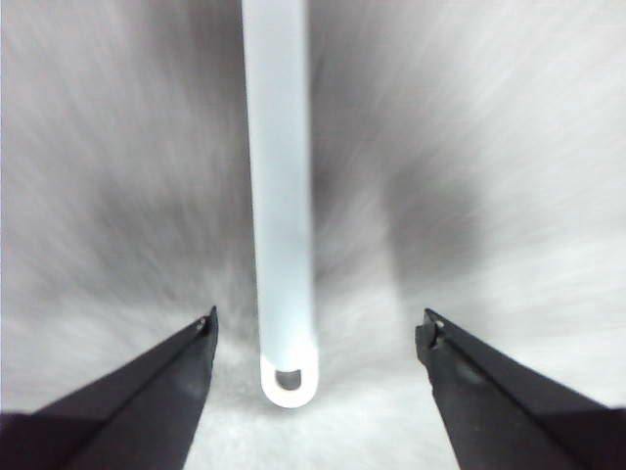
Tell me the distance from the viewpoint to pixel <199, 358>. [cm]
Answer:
The depth is 11.2 centimeters.
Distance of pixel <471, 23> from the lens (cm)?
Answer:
16.7 centimeters.
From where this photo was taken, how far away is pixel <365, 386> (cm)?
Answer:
About 16.4 centimeters from the camera.
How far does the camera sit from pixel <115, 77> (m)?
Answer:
It's 0.154 meters away.
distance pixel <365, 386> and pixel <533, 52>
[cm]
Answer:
Around 14.1 centimeters, point to point.
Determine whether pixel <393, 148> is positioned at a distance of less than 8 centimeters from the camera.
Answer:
no
